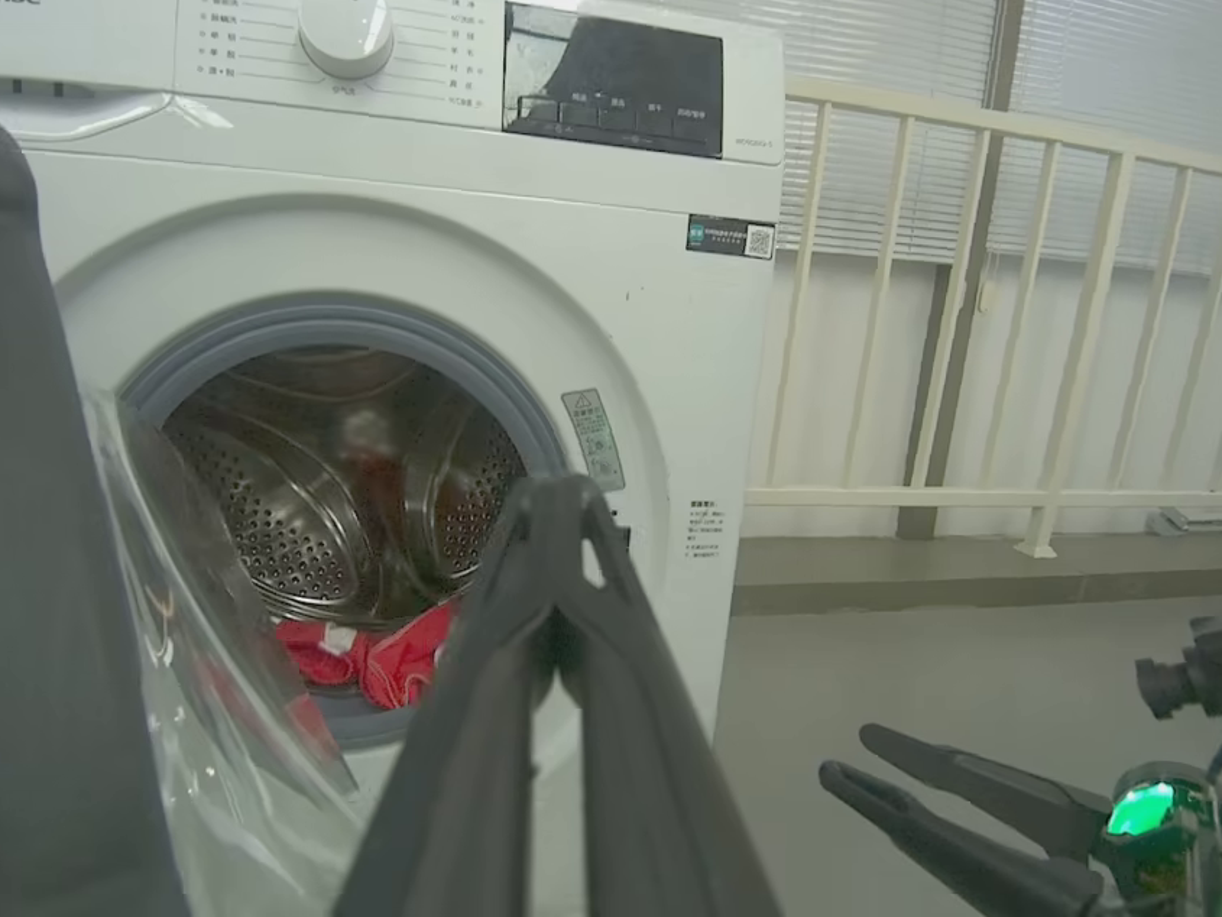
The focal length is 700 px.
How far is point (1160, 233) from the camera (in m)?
1.443
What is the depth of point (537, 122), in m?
0.440
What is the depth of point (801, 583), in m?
1.357
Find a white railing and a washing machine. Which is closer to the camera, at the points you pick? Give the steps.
White railing: pixel (839, 495), depth ≈ 147.1 cm
Washing machine: pixel (409, 177), depth ≈ 42.6 cm
Compare the depths: 42.6 < 147.1
Answer: washing machine
